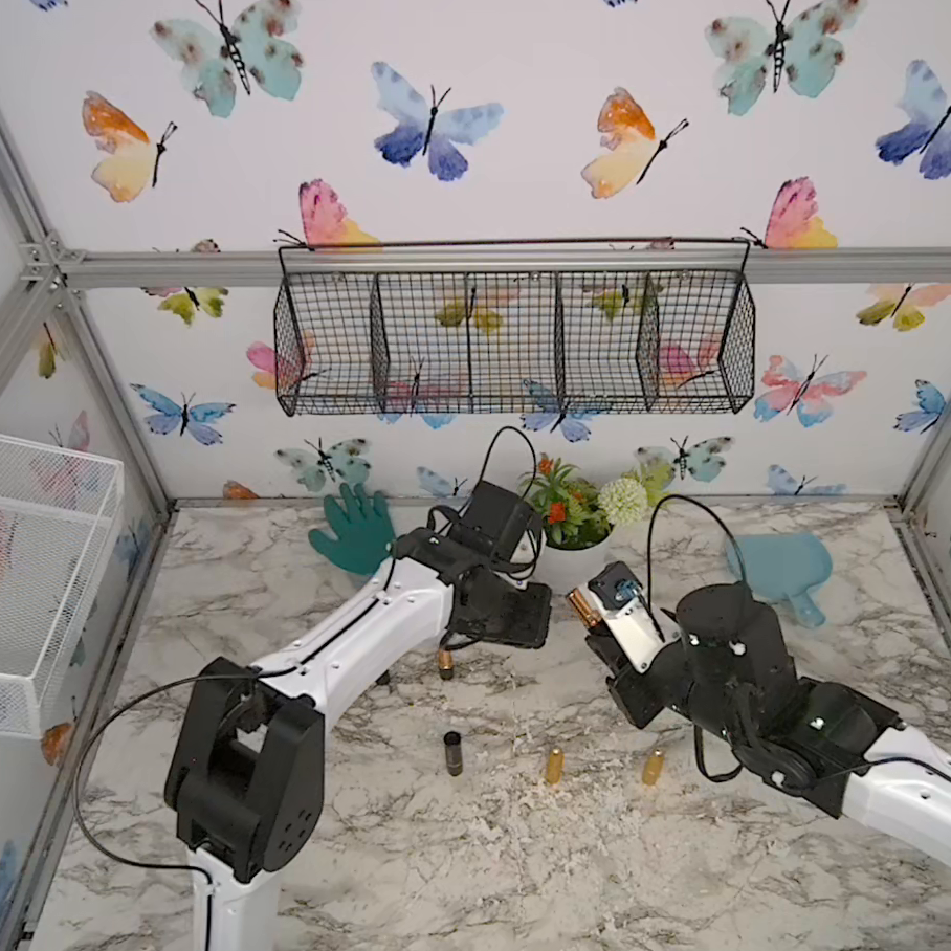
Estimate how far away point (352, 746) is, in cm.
97.1
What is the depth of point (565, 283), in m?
0.954
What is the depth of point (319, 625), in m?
0.582
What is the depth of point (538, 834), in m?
0.902
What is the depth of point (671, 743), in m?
0.973
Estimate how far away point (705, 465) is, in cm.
123.0
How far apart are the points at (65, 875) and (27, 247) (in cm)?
71.5
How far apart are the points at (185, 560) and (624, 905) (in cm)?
77.3
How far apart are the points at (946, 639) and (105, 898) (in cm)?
111.3
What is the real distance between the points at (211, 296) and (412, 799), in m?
0.674
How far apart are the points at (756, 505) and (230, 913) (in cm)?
96.1
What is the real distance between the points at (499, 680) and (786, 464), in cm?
58.1
